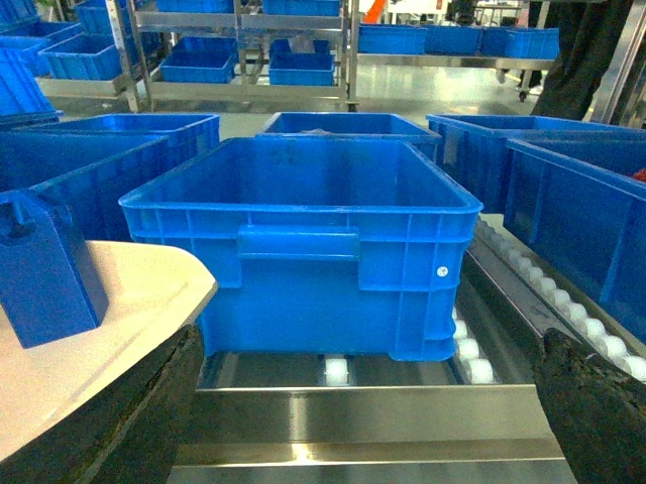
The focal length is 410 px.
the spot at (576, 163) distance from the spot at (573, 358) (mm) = 574
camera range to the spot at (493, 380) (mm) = 401
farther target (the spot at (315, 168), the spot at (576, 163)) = spot at (315, 168)
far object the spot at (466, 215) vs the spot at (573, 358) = spot at (466, 215)
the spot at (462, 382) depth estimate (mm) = 402
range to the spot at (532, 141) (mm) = 755
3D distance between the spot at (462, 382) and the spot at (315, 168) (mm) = 494
